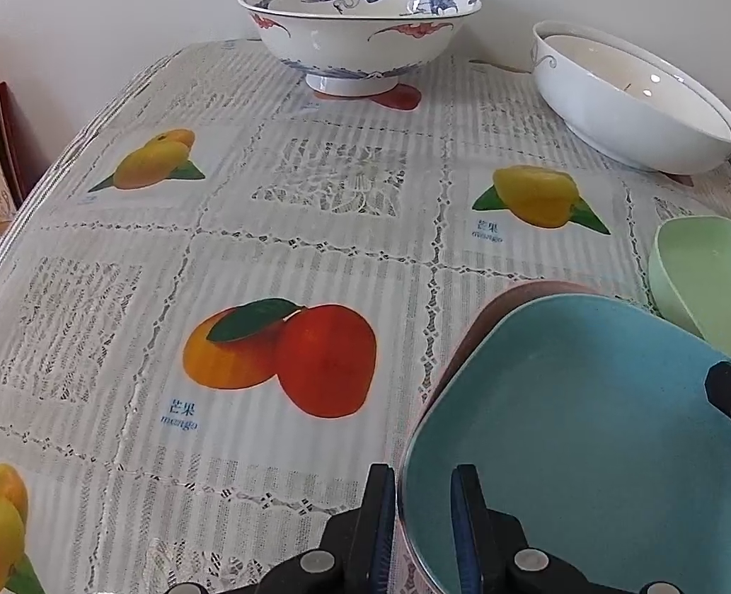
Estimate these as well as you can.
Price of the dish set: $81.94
Question: Give the depth of point 527,505 relative to the camera. No need to be exact.
Answer: Approx. 5 inches.

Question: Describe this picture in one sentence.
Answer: A dark two-fingered gripper reaches over a table with a mango-print tablecloth, where a blue plate-like dish lies on top of a pink one near a green bowl and two white bowls.

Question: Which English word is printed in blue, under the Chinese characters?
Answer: mango

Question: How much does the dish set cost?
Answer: The dish set costs $81.94.

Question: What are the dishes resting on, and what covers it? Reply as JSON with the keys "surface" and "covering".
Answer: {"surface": "table", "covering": "tablecloth"}

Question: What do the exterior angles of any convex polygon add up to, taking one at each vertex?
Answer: They add up to 360 degrees.

